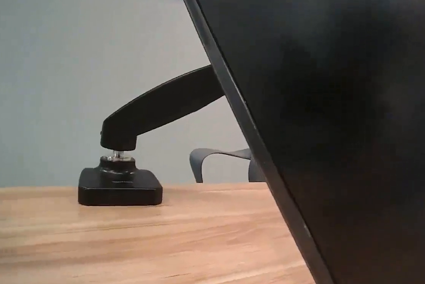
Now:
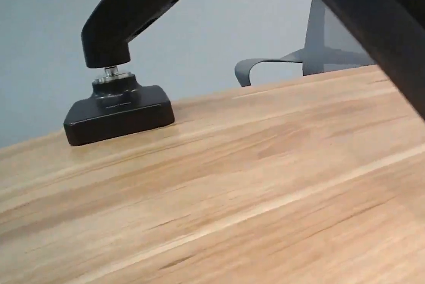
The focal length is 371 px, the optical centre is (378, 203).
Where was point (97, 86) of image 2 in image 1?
[104, 161]
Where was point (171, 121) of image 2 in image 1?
[158, 202]
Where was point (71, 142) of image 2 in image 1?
[81, 202]
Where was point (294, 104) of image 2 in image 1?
[252, 207]
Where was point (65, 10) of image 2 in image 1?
[42, 58]
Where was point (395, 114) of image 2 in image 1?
hidden
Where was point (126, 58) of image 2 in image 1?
[132, 147]
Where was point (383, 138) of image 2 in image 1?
hidden
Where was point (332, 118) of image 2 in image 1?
[281, 223]
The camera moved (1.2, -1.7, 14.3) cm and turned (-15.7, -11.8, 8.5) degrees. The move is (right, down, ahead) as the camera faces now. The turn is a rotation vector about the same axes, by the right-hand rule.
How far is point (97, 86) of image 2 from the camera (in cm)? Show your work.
In image 1: (104, 161)
Lens distortion: too large to triangulate
Depth ≈ 34.2 cm
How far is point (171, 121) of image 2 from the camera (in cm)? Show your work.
In image 1: (158, 202)
Lens distortion: too large to triangulate
Depth ≈ 34.5 cm
